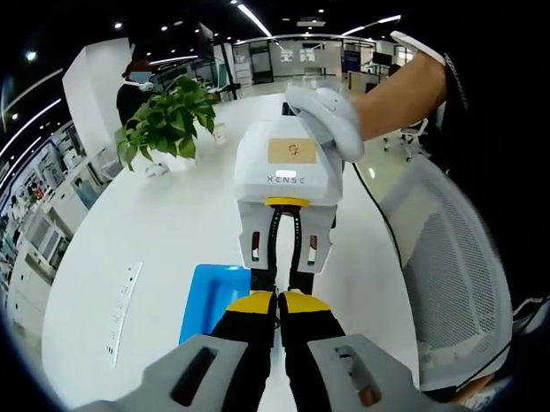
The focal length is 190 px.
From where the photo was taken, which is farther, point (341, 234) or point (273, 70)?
point (273, 70)

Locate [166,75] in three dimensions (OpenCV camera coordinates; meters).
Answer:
(-3.519, -4.252, 4.204)

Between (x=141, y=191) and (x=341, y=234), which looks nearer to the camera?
(x=341, y=234)

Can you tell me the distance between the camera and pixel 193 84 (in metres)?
0.489

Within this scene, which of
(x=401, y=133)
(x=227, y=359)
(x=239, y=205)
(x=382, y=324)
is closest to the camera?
(x=227, y=359)

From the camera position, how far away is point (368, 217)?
385 millimetres

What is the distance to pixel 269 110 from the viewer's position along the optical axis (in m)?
1.075

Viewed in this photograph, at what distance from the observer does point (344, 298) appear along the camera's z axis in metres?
0.269

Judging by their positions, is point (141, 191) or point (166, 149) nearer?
point (166, 149)

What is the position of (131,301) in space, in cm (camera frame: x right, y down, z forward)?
(-32.1, 21.3, 28.3)

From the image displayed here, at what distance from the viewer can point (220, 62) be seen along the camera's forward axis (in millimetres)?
1300

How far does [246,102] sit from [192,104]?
101.5 centimetres

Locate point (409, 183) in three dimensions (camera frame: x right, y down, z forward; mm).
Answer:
(290, -50, 326)

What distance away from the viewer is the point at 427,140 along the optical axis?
5.309ft

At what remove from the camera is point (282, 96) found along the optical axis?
53.98 inches

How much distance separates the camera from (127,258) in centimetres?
37.1

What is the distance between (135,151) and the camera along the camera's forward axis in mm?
447

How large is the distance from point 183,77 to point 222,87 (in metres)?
1.207

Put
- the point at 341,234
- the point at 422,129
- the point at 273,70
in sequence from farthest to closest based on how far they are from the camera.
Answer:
the point at 273,70 > the point at 422,129 > the point at 341,234

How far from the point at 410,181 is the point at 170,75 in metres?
6.862

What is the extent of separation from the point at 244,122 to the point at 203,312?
93.6 cm

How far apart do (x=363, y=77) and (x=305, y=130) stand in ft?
17.720

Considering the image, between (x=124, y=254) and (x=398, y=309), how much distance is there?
64.7 cm
